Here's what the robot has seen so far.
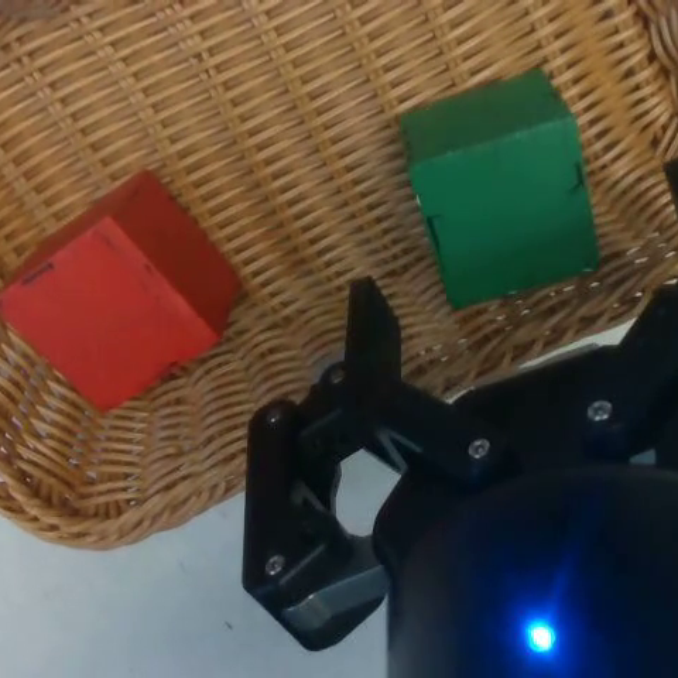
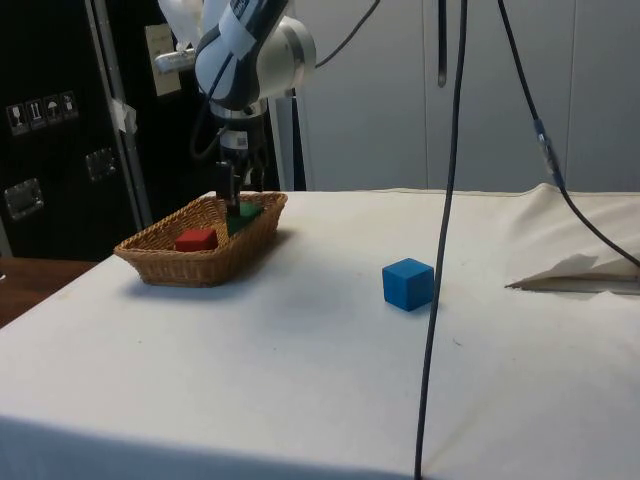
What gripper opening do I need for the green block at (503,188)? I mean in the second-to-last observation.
About 4.8 cm.
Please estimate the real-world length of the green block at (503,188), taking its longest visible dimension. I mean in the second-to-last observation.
About 7.0 cm.
